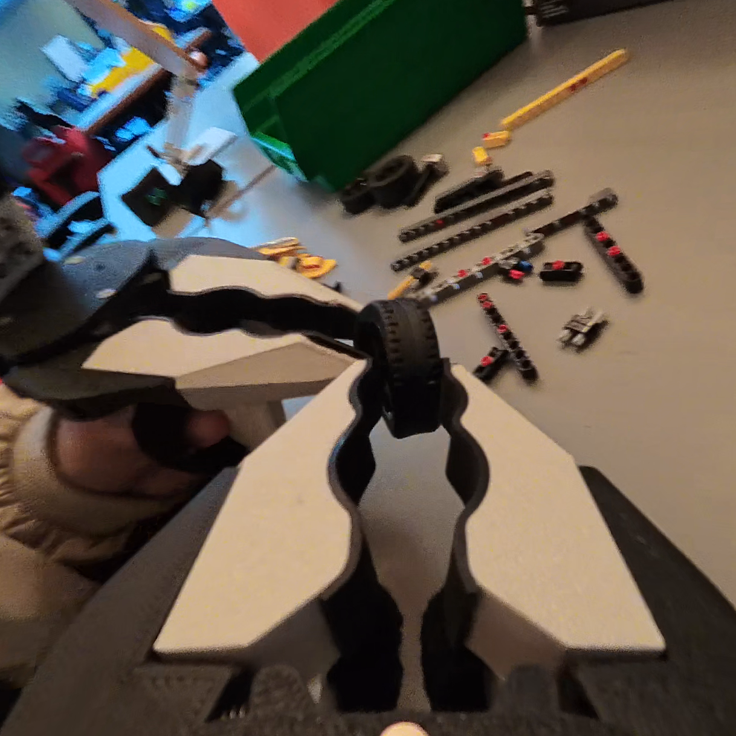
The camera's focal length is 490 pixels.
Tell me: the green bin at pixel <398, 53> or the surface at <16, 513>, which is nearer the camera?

the surface at <16, 513>

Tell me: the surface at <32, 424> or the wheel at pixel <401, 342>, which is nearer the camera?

the wheel at pixel <401, 342>

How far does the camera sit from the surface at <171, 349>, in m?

around 0.172 m

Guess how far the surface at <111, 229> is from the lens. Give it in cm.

around 100.4 cm

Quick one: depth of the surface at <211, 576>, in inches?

around 2.9 in

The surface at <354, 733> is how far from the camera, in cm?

around 4.8 cm

